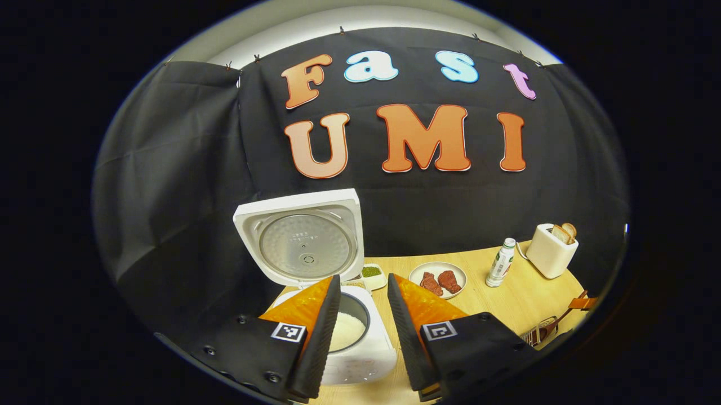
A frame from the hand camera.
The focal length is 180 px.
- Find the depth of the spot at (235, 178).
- 73.8 cm
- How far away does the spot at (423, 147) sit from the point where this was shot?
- 60.4 cm
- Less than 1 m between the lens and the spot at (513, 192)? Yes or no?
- yes
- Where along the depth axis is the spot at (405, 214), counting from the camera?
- 72.1 cm
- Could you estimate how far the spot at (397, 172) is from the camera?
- 67.2 cm
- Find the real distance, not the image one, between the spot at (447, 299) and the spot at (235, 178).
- 106.1 cm
